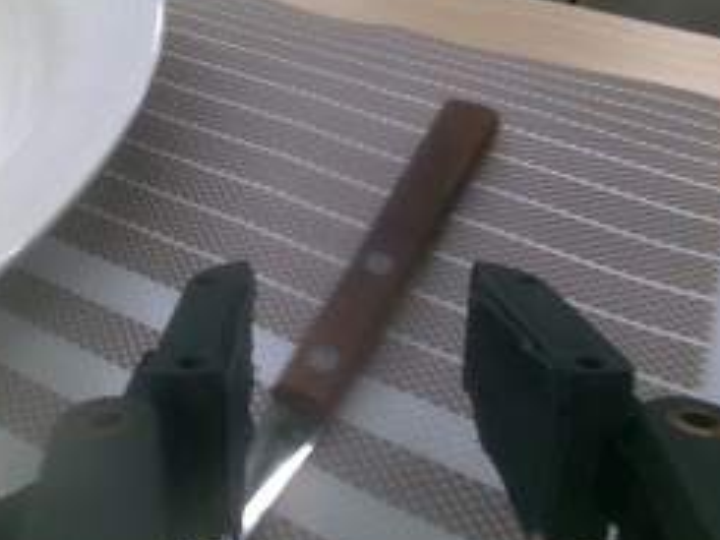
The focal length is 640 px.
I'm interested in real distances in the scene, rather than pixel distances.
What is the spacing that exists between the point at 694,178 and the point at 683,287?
0.04 metres

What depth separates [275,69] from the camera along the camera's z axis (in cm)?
20.1

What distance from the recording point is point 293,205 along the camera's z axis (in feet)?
0.53

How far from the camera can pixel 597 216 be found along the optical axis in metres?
0.16

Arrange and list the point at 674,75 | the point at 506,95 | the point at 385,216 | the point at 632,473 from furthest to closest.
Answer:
the point at 674,75 > the point at 506,95 > the point at 385,216 > the point at 632,473

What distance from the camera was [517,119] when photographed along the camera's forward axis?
0.633 feet

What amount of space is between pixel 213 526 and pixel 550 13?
233mm

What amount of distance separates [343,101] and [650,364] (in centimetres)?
10.9

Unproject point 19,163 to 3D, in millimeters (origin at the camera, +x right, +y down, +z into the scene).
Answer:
(-71, -22, 127)

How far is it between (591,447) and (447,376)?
0.199ft

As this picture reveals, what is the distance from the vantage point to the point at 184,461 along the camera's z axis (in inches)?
2.88

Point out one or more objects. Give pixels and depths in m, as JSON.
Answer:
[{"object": "brown wooden handle", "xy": [402, 234], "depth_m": 0.146}, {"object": "placemat", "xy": [568, 216], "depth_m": 0.163}]

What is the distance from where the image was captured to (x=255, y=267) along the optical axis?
0.15m

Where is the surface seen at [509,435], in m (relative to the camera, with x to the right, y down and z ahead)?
(0.019, 0.022, 0.087)

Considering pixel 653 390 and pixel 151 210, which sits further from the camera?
pixel 151 210

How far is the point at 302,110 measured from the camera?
0.19 meters

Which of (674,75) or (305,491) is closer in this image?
(305,491)

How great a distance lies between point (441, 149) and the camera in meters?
0.16
